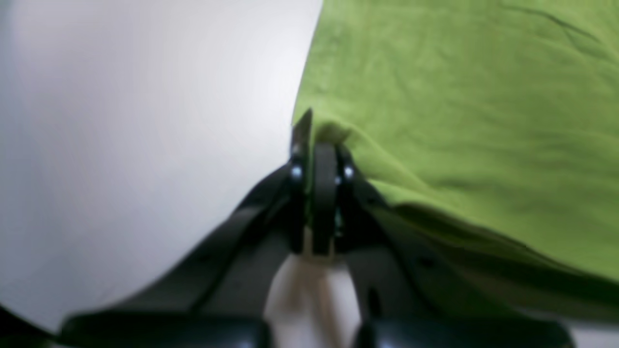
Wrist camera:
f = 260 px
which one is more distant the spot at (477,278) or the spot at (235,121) spot at (235,121)
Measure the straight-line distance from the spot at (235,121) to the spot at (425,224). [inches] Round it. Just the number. 5
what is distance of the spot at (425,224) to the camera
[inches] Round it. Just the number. 6
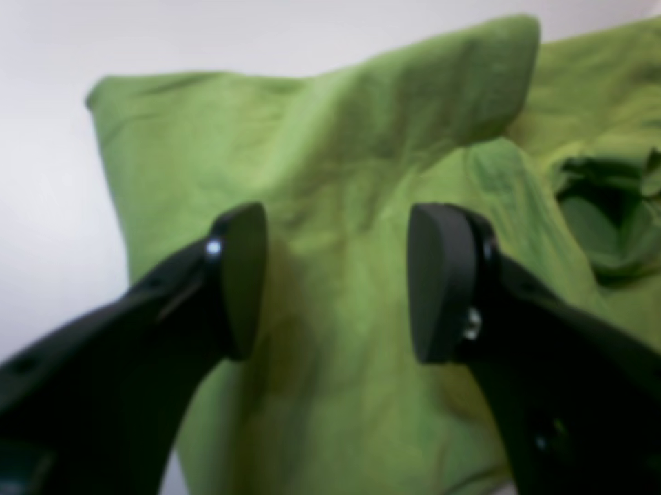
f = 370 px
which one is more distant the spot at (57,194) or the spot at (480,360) spot at (57,194)
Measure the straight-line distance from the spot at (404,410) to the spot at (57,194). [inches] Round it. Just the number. 6
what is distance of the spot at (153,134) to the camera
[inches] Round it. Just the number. 6
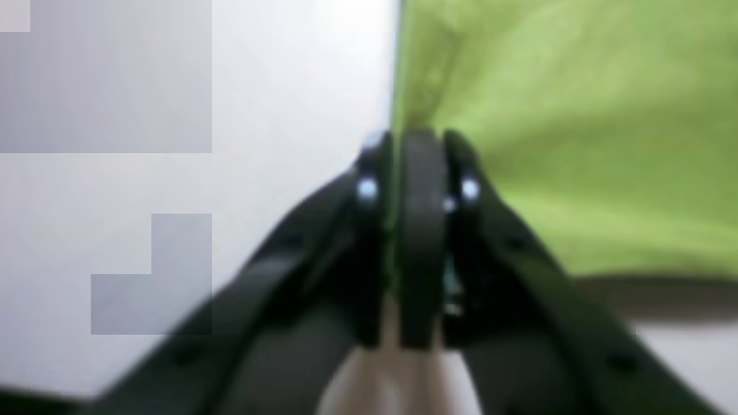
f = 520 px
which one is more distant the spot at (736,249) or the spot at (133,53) spot at (133,53)
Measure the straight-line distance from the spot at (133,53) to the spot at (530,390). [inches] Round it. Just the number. 6
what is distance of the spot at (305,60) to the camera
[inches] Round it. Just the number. 6
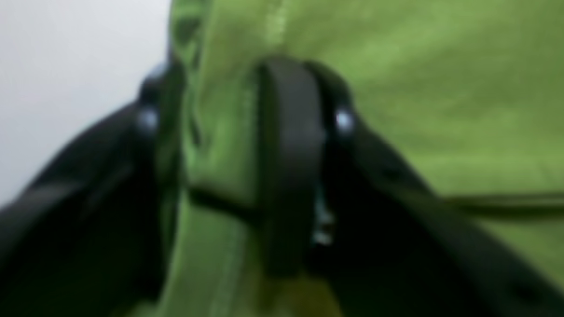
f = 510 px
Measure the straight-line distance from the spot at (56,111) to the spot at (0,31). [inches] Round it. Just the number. 1
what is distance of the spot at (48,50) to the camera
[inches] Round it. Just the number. 5
